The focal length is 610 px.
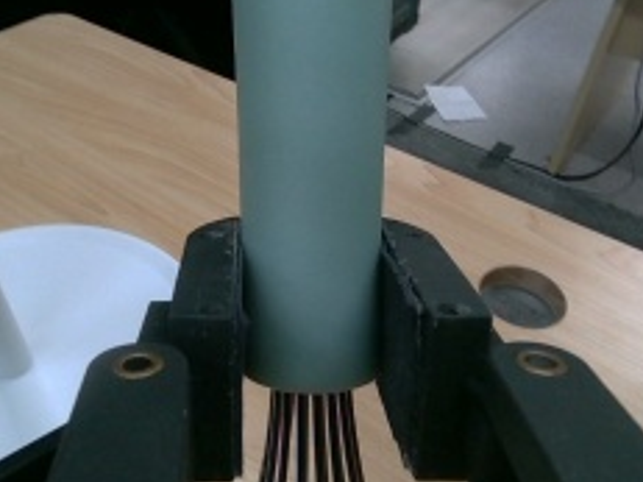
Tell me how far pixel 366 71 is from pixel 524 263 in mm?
324

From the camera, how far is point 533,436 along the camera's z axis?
0.062 metres

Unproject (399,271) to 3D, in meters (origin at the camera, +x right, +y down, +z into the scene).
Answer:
(0.011, 0.005, 0.090)

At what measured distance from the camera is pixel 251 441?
0.927 ft

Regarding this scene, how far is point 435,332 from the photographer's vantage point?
0.076 meters

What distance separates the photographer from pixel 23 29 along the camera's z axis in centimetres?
59.9

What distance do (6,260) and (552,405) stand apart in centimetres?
34.8

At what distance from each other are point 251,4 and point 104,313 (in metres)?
0.270

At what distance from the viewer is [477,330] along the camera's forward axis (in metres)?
0.077

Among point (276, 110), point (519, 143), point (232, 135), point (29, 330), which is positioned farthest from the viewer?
point (519, 143)

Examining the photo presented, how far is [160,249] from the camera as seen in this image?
0.356m

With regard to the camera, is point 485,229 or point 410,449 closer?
point 410,449

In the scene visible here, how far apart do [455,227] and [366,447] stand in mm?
174

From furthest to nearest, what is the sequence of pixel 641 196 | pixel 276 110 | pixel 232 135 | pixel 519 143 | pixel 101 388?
pixel 519 143
pixel 641 196
pixel 232 135
pixel 276 110
pixel 101 388

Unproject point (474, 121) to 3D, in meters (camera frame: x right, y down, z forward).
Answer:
(0.439, -0.347, 1.807)

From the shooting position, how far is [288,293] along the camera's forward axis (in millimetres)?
91

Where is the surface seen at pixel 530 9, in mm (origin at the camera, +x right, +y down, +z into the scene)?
(798, -890, 2417)

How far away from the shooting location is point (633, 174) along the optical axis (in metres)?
1.650

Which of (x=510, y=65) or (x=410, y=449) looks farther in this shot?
(x=510, y=65)

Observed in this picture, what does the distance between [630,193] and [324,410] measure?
1681 mm

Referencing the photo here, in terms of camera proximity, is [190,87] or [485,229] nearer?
[485,229]

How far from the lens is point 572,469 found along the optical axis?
0.057 m

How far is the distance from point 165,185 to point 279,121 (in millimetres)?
349
